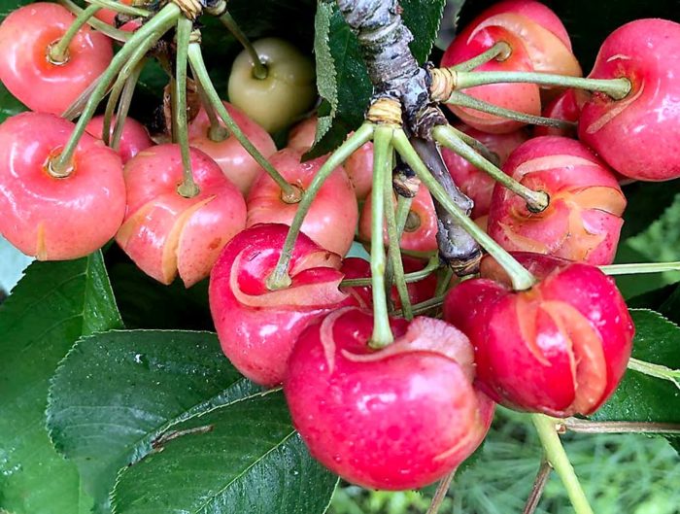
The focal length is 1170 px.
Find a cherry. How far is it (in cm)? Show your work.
Pixel: (387, 399)
Edge pixels: (288, 372), (488, 428)
Apparent size = √((488 - 288)² + (428 - 372)²) = 208 px
Real size ≈ 2.4 cm
Depth = focal length · real size / apparent size = 1170 · 2.4 / 208 = 13.5 cm
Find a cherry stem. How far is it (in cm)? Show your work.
Pixel: (378, 235)
Edge pixels: (378, 348), (382, 124)
Apparent size = √((382 - 378)² + (348 - 124)²) = 224 px
Real size ≈ 2.6 cm
Depth = focal length · real size / apparent size = 1170 · 2.6 / 224 = 13.6 cm
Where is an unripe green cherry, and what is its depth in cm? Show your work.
Pixel: (274, 86)
Edge pixels: (262, 125), (285, 41)
Apparent size = √((285 - 262)² + (125 - 41)²) = 87 px
Real size ≈ 1.5 cm
Depth = focal length · real size / apparent size = 1170 · 1.5 / 87 = 20.2 cm
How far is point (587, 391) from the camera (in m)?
0.14
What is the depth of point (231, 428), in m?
0.18
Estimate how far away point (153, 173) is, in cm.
17.1
